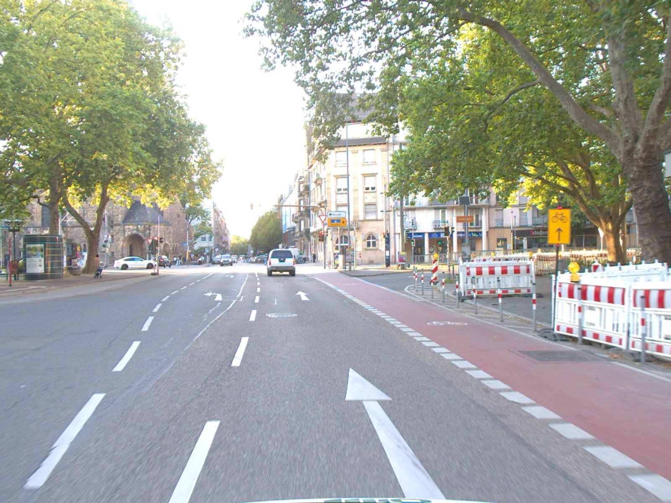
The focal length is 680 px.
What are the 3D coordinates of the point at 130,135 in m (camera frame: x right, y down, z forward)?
(-11.34, -6.13, 37.49)

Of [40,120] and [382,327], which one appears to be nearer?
[382,327]

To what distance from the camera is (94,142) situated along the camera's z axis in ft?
116

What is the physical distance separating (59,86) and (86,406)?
103 feet

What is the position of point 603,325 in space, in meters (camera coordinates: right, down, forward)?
(4.37, 1.14, 11.00)

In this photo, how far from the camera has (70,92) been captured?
34430 mm

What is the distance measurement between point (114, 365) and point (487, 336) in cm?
654

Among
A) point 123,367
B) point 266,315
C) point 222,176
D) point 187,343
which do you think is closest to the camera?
point 123,367

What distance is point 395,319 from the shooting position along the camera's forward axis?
15.3m

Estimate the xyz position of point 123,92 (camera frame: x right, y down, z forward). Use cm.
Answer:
(-1090, -784, 3496)

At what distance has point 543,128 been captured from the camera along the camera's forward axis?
2764 cm

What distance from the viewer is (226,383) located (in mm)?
7920

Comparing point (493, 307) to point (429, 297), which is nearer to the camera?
point (493, 307)

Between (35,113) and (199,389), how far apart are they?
29044 mm

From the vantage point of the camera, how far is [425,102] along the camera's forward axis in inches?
1503

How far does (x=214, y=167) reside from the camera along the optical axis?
5829 cm

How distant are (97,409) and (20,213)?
51.5 meters

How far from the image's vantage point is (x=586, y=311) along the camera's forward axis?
11.7m

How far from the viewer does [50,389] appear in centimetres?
757

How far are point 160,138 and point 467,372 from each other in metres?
39.8

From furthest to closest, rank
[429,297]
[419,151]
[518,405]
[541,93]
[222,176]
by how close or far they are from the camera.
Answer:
[222,176], [419,151], [541,93], [429,297], [518,405]

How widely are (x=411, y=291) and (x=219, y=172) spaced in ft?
118
